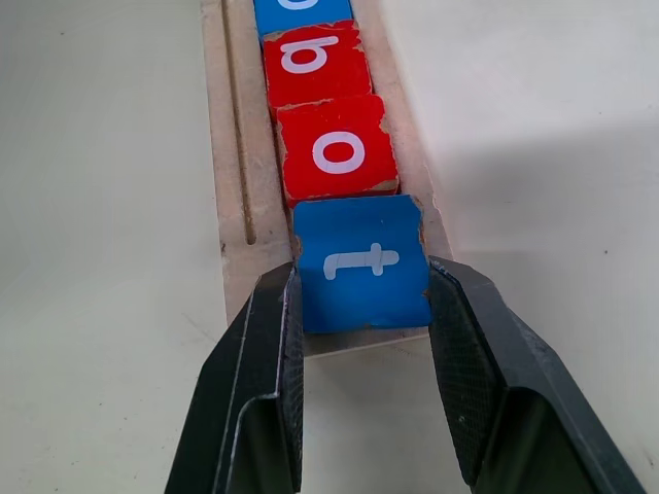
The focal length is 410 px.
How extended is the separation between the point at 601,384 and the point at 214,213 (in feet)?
0.36

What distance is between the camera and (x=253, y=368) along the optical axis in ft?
0.20

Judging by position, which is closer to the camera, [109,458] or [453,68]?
[109,458]

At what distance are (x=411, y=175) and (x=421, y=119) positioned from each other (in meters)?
0.02

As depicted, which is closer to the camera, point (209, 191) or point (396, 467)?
point (396, 467)

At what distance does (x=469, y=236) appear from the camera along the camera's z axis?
0.367 feet

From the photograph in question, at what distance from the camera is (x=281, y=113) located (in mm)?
115

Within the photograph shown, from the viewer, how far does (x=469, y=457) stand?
69 millimetres

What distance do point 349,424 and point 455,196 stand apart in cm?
6.8

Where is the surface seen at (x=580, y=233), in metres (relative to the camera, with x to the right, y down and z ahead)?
(0.070, -0.004, 0.111)

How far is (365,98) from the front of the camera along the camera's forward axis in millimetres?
116

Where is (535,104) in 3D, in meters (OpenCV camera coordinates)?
(0.066, -0.044, 0.126)

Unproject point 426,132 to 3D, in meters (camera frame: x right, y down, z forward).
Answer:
(0.031, -0.035, 0.124)

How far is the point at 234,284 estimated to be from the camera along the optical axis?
0.351ft

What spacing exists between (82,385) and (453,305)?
3.71 inches

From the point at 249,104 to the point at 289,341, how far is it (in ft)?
0.27

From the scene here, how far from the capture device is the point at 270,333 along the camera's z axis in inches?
2.67

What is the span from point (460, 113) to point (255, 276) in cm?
8.0

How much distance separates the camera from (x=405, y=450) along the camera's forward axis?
8.7cm

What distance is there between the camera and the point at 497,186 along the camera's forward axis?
117 millimetres
